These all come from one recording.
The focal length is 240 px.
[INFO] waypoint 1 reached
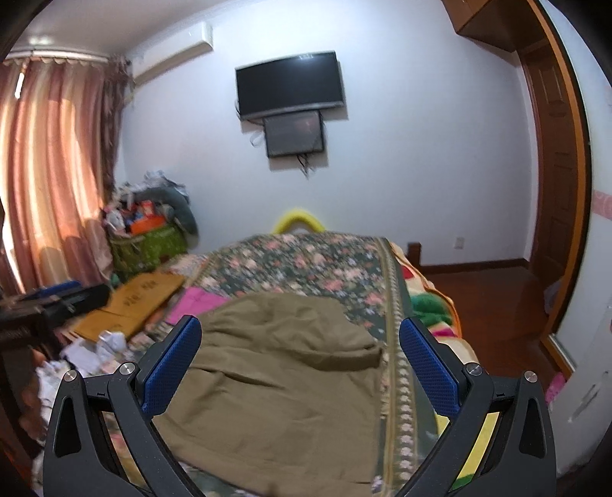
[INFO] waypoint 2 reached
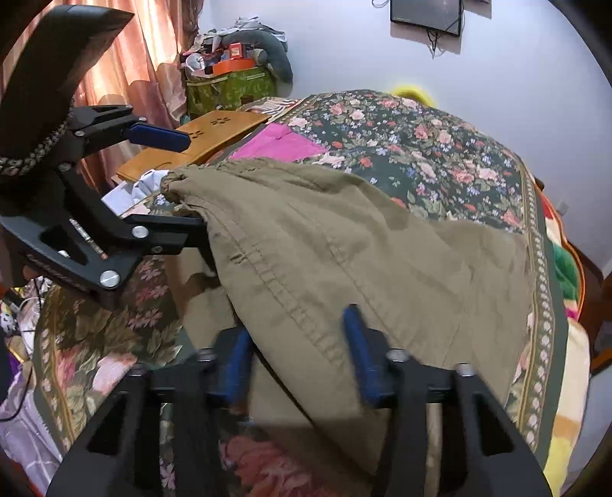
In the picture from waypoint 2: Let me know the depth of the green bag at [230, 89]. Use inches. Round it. 48
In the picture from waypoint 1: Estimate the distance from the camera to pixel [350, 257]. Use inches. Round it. 31
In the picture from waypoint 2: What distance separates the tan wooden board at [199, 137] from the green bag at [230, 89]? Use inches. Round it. 35
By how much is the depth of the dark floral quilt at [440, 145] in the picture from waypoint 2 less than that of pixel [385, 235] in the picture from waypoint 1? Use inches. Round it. 47
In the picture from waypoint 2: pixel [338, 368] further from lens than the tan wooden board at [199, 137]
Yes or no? No
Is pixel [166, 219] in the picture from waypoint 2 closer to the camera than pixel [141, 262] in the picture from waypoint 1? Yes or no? Yes
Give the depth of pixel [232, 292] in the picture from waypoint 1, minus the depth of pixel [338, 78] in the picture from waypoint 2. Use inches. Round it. -18
